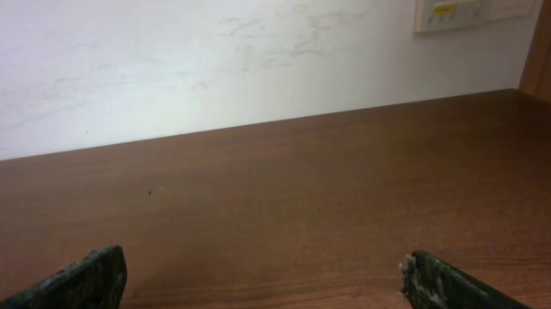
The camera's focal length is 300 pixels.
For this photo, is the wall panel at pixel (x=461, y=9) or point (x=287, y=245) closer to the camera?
point (x=287, y=245)
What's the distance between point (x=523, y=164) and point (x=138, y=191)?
around 55.1 centimeters
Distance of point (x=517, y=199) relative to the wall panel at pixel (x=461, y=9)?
around 37.6 centimeters
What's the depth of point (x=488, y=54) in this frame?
around 59.4 centimeters
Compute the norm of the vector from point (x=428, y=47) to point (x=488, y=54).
around 12.9 centimeters
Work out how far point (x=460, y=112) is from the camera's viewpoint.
around 56.2 centimeters
